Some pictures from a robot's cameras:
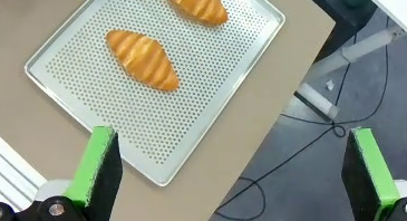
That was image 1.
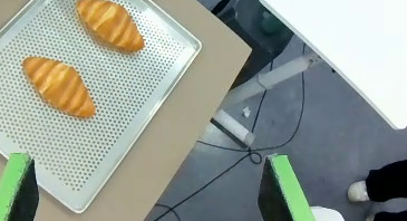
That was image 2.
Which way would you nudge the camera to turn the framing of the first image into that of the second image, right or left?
right
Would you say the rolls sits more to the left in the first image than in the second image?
no
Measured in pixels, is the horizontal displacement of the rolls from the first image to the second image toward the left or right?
left
